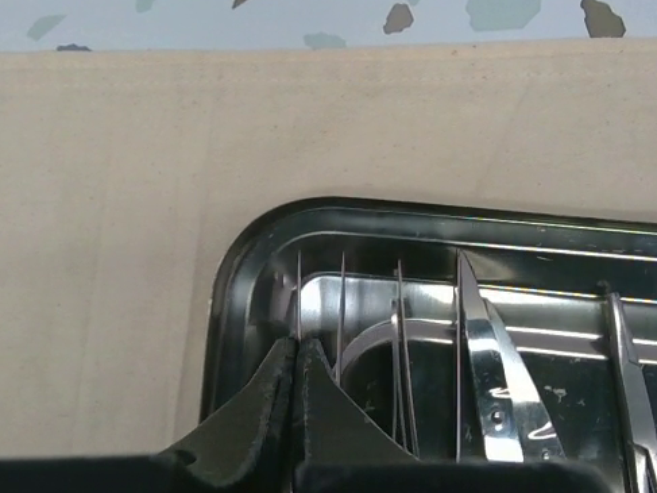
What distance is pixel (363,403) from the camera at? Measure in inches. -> 6.2 in.
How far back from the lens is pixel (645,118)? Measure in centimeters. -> 15.8 cm.
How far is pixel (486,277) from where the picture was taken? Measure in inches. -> 6.0 in.
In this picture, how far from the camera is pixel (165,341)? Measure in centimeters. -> 16.8 cm.
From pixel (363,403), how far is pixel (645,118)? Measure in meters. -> 0.121 m.
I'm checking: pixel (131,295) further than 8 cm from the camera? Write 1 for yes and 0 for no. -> 1
